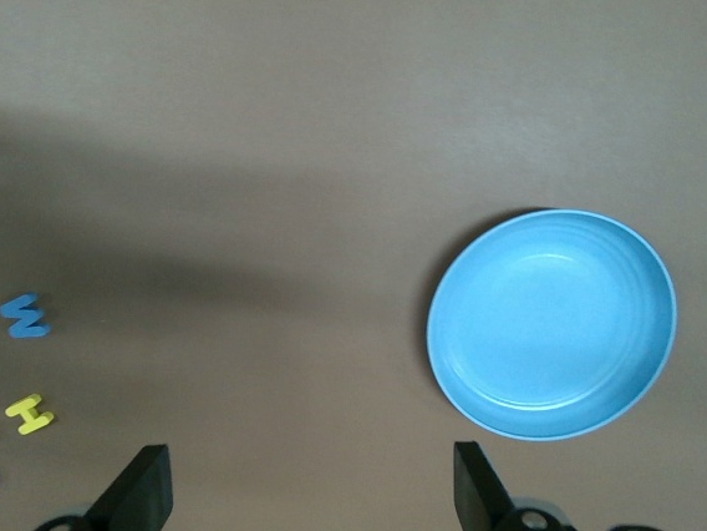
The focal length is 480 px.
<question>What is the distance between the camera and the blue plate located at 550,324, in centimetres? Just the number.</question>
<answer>40.5</answer>
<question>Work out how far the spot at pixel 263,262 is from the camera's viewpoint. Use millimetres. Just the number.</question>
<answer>400</answer>
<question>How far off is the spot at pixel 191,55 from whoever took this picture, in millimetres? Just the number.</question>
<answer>363</answer>
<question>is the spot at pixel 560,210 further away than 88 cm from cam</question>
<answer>No.</answer>
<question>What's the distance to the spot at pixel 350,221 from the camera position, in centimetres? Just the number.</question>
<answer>39.1</answer>
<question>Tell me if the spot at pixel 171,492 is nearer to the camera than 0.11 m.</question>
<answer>No.</answer>
